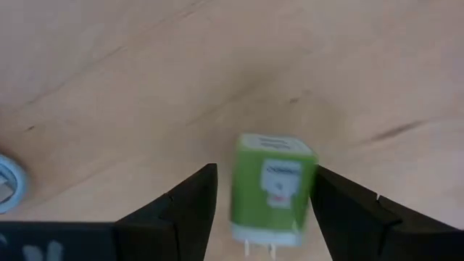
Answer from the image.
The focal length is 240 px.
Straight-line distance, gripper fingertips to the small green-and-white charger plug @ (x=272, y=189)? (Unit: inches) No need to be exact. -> 1 in away.
